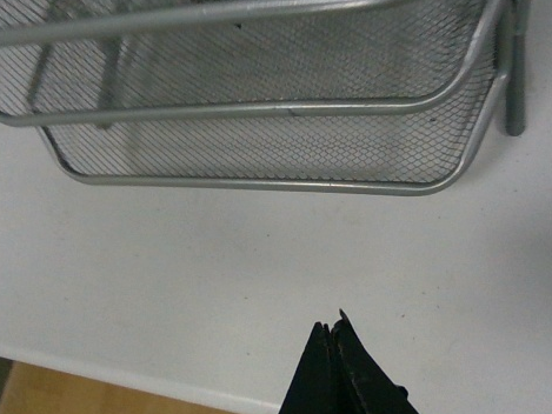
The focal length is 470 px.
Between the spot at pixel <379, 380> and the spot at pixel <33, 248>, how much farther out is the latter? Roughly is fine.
24 cm

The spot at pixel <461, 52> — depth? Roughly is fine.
20 cm

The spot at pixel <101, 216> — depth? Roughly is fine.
31 cm

